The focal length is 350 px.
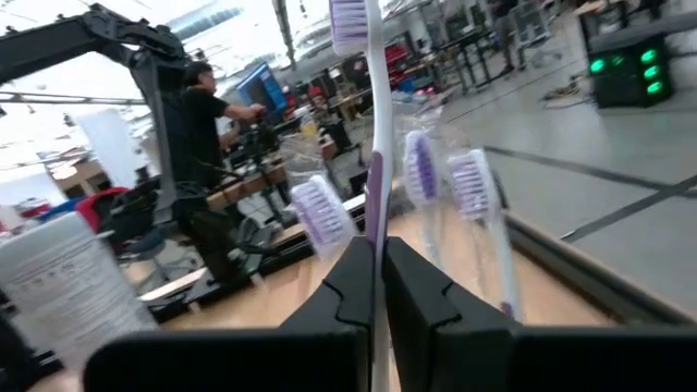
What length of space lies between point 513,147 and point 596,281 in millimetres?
3146

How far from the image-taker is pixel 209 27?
490.5cm

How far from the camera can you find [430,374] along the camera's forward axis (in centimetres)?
6.3

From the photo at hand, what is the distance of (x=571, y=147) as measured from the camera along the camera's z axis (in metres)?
2.586

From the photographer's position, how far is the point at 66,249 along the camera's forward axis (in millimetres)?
435

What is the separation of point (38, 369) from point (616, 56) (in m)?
3.617

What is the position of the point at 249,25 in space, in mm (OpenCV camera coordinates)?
(-1371, -2367, 4965)

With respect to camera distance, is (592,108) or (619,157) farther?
(592,108)

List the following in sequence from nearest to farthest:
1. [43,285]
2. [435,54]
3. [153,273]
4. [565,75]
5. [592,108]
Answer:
[43,285] < [592,108] < [153,273] < [565,75] < [435,54]

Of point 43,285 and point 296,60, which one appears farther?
point 296,60

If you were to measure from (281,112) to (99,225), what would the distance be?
209.3 centimetres

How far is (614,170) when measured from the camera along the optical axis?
2.046m

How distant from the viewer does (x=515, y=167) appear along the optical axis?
2.693 meters

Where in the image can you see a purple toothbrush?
(375,130)

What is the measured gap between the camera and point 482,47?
5526 mm

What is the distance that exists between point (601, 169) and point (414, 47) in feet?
13.351

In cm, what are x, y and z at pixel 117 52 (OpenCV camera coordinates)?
(-31.6, -19.3, 48.2)

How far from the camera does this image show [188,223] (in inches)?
20.14
